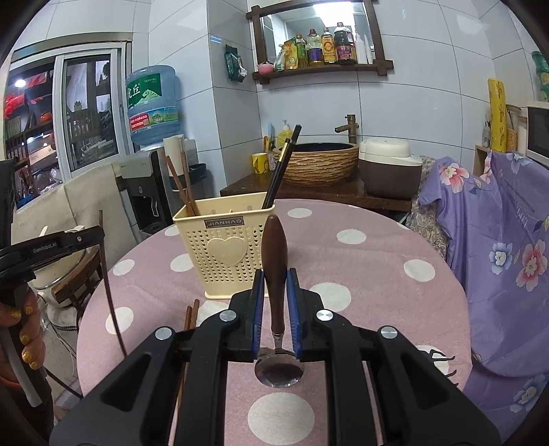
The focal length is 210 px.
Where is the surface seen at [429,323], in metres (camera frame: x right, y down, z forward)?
(0.226, 0.148, 0.220)

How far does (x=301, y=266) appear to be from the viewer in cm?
39.2

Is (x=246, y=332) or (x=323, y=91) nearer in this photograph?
(x=246, y=332)

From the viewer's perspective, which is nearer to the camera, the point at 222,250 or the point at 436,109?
the point at 222,250

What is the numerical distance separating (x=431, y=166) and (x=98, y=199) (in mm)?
1516

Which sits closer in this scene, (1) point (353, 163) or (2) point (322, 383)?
(2) point (322, 383)

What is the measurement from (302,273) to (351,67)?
38.74 inches

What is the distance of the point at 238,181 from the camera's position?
1025mm

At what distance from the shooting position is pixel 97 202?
2.531 ft

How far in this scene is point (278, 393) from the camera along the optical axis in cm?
18.0

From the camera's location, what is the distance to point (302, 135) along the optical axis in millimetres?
1116

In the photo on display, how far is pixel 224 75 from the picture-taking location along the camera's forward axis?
0.820 metres

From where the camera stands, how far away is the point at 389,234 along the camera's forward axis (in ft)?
1.473

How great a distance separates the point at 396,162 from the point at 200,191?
89.6 centimetres

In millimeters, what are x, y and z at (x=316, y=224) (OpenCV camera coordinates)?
(106, 6, 540)

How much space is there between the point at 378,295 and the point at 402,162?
1.479ft

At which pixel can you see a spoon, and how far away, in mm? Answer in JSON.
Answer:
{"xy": [275, 254], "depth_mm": 118}

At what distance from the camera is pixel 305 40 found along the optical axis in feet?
2.607
